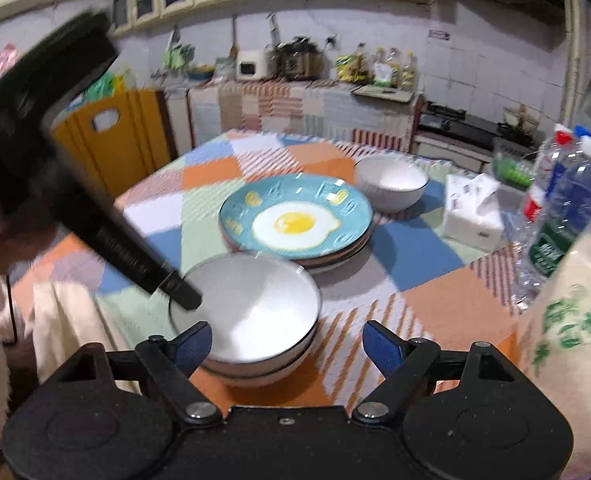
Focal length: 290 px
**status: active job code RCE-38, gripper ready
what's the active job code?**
it's RCE-38

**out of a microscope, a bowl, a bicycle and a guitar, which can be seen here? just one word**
bowl

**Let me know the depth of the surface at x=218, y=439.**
5 centimeters

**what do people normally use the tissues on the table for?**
they're used for wiping hands, faces or small spills.

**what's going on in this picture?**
a gripper is reaching over a table with a colorful patchwork cloth, where bowls, plates, a tissue pack and bottles are set out in a kitchen.

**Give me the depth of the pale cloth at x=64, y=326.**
22 centimeters

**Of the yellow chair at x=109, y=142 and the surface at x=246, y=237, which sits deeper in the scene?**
The yellow chair at x=109, y=142

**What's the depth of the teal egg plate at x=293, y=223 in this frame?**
39 centimeters

